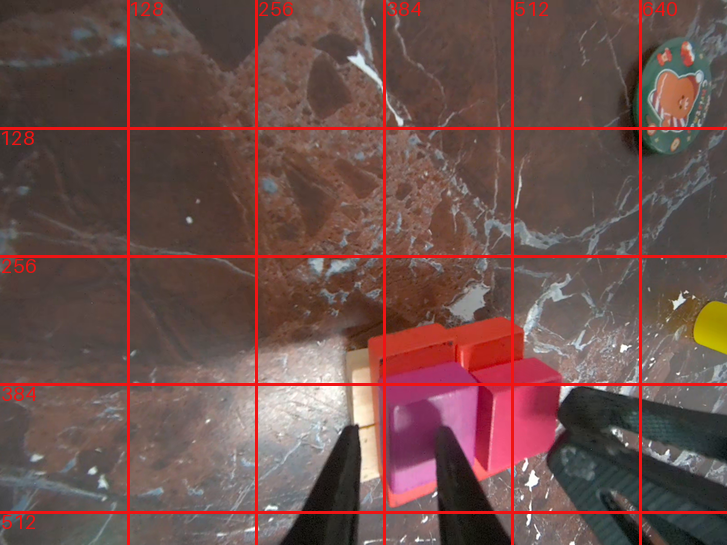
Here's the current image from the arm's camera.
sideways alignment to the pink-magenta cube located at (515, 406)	Right 3.9 cm.
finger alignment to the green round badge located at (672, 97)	Right 13.3 cm and up 9.2 cm.
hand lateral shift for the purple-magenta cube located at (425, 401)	Right 0.8 cm.
